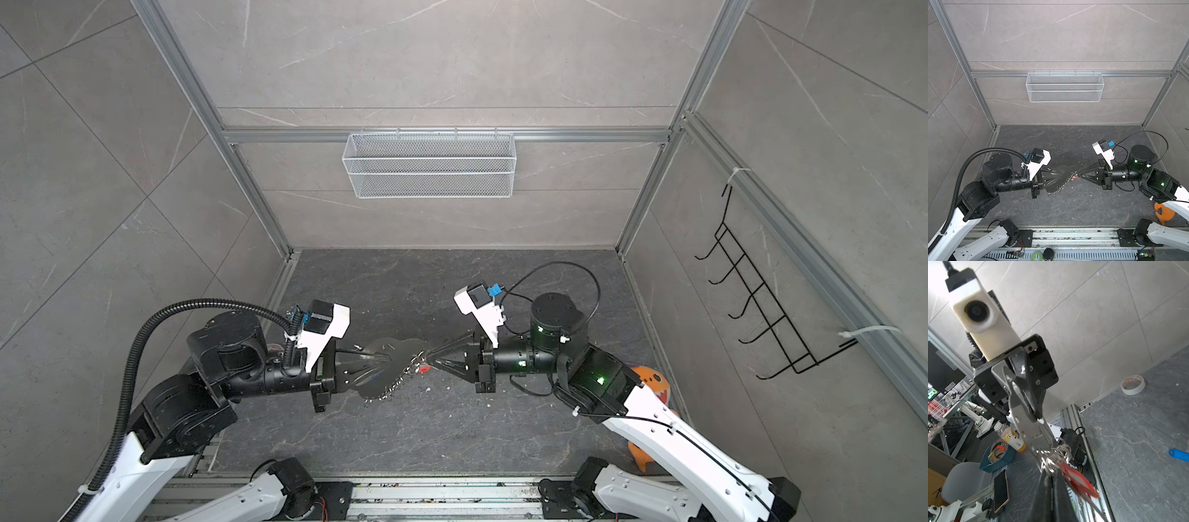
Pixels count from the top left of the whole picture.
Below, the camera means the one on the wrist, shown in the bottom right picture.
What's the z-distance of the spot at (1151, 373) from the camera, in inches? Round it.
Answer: It's roughly 26 in from the lens.
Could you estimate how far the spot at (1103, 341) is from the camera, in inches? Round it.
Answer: 27 in, roughly.
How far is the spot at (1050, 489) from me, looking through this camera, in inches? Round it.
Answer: Estimated at 3 in.
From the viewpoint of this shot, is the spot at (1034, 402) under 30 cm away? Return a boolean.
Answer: true
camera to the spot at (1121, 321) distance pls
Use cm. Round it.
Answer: I'd say 65 cm.
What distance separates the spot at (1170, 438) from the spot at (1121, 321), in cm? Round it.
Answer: Roughly 47 cm in a straight line.
